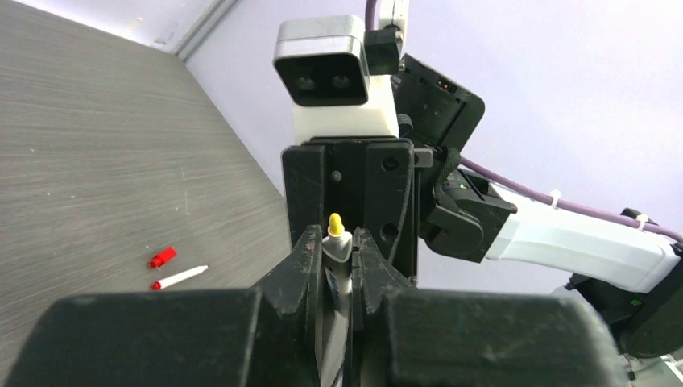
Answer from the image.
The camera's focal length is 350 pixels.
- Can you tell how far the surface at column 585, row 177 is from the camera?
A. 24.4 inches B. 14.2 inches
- A. 24.4 inches
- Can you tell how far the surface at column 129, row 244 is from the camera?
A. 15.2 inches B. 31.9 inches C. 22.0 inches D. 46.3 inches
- A. 15.2 inches
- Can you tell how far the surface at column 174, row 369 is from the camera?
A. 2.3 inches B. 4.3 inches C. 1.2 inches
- C. 1.2 inches
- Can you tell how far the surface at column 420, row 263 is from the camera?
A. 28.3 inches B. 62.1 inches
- A. 28.3 inches
